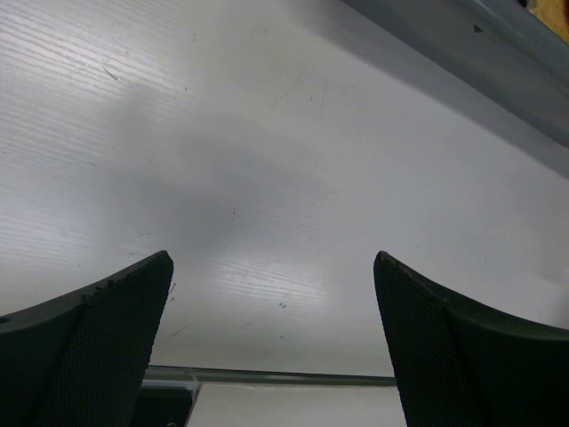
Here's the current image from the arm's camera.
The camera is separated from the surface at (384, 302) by 13 centimetres.
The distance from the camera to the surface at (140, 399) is 33 centimetres.
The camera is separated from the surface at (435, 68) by 36 centimetres.
